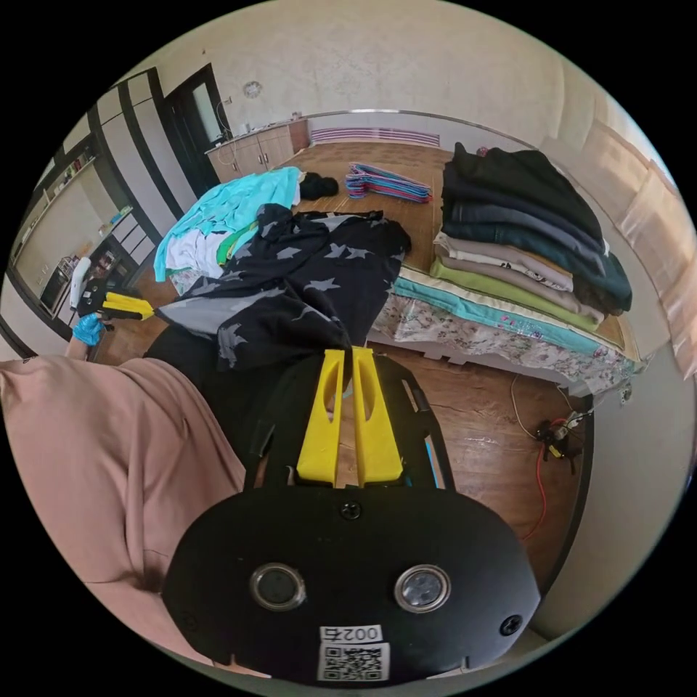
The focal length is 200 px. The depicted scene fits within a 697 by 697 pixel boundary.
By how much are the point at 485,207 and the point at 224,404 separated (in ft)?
2.104

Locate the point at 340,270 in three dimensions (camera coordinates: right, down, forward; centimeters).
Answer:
(-3.1, -22.2, 53.6)

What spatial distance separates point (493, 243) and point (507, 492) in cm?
121.3

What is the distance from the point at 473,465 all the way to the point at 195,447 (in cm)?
115.1

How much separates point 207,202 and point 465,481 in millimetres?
2059

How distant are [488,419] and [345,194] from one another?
4.529ft

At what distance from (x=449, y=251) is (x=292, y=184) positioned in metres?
0.801

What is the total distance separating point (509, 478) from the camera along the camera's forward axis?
774mm

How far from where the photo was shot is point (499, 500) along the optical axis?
0.732 meters

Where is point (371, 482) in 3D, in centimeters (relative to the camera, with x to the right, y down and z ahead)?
(0.7, 4.3, 5.8)

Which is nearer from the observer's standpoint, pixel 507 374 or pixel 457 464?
pixel 457 464

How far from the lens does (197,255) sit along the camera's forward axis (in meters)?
0.681

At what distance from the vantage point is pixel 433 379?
1.045 m

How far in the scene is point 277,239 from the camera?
24.45 inches

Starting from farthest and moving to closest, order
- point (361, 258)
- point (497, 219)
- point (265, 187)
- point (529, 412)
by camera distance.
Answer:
point (529, 412) > point (265, 187) > point (361, 258) > point (497, 219)

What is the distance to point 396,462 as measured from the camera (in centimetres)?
6.1

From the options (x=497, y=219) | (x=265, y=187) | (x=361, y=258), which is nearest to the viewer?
(x=497, y=219)

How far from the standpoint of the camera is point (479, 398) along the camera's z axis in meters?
0.976

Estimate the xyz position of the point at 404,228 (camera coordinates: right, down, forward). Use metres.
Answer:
(0.197, -0.456, 0.663)

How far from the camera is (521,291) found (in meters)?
0.461

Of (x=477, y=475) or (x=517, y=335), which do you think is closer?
(x=517, y=335)

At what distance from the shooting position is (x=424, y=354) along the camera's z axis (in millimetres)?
1064

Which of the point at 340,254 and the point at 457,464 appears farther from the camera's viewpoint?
the point at 457,464
